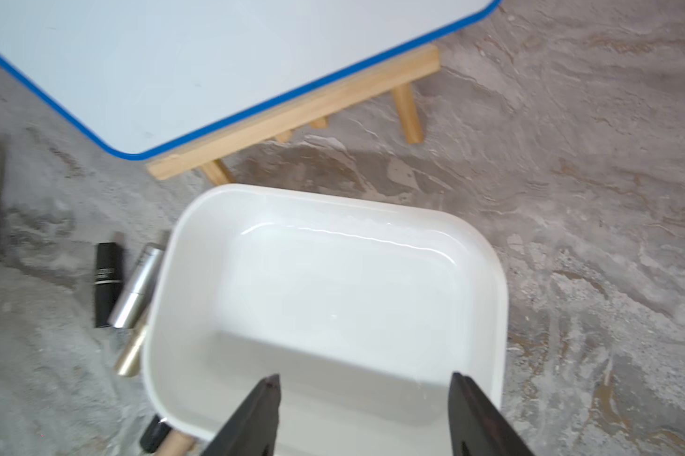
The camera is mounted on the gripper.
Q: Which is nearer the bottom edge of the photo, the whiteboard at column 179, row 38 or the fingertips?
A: the fingertips
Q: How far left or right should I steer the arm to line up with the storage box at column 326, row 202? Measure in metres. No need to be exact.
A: left 0.04 metres
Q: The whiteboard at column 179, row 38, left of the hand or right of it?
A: left
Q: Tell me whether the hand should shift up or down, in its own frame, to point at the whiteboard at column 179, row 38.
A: up
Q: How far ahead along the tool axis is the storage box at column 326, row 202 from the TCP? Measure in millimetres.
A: 143 millimetres
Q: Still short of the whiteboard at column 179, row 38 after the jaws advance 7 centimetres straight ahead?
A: yes
